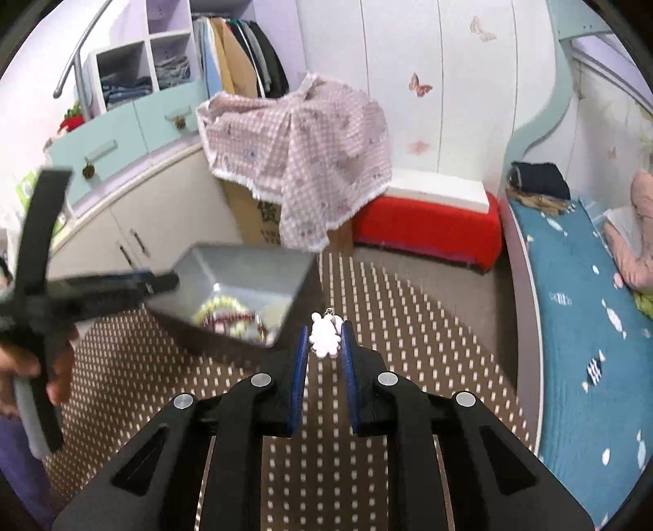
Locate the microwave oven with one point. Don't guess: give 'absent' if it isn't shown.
absent
